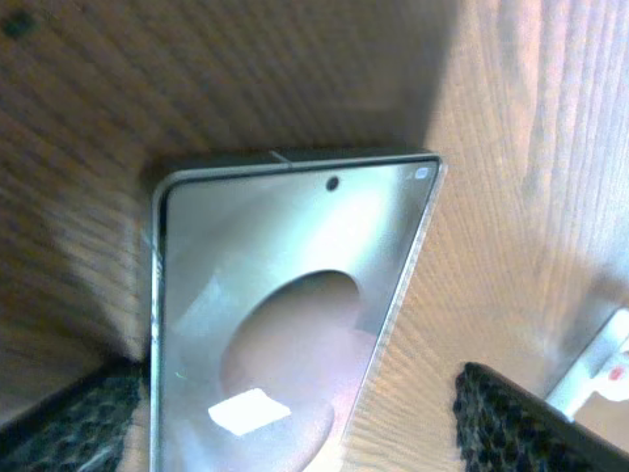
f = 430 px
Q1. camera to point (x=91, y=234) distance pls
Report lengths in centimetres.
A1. Around 7.5 centimetres

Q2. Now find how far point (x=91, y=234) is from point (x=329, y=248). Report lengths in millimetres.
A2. Around 53 millimetres

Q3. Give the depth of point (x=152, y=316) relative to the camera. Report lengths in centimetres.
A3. Around 8.8 centimetres

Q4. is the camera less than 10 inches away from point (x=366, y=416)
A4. Yes

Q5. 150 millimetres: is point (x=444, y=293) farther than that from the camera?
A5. Yes

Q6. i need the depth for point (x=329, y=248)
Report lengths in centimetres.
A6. Around 10.4 centimetres

